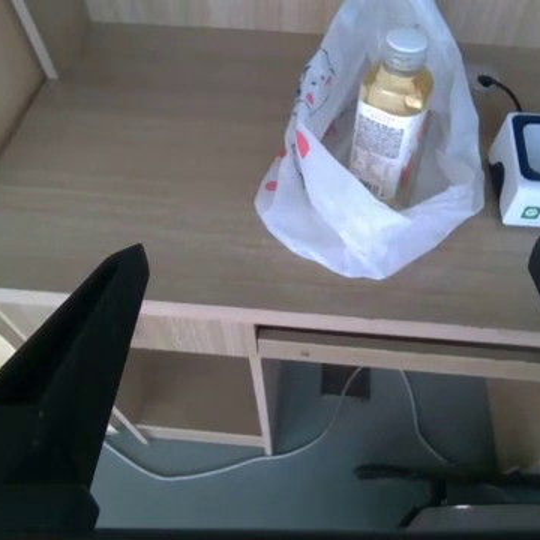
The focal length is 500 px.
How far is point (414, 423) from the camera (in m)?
1.091
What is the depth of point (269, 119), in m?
0.605
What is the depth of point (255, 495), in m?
1.015
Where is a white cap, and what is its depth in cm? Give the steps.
Pixel: (405, 39)
Edge pixels: (385, 45), (427, 53)
Apparent span = sqrt((427 - 385)^2 + (53 - 45)^2) = 43 px
Actual span ≈ 3.3 cm
Depth = focal length * actual span / apparent span = 500 * 3.3 / 43 = 38.4 cm
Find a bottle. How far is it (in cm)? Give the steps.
Pixel: (399, 81)
Edge pixels: (358, 109), (425, 122)
Apparent span = sqrt((425 - 358)^2 + (122 - 109)^2) = 68 px
Actual span ≈ 6.1 cm
Depth = focal length * actual span / apparent span = 500 * 6.1 / 68 = 44.9 cm
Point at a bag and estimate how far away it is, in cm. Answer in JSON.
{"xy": [336, 225], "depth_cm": 43.5}
